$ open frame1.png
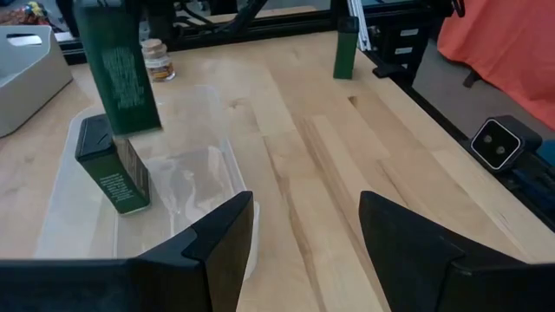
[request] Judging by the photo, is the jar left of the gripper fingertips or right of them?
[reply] left
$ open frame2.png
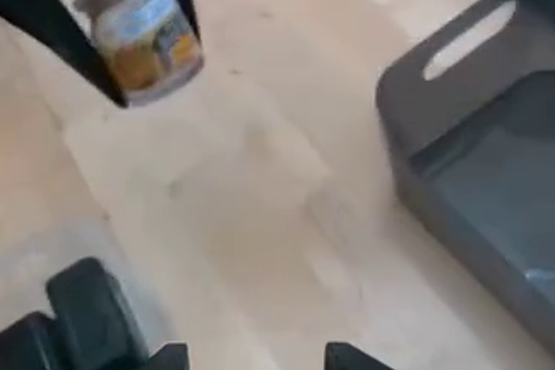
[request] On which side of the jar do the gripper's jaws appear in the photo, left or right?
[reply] right
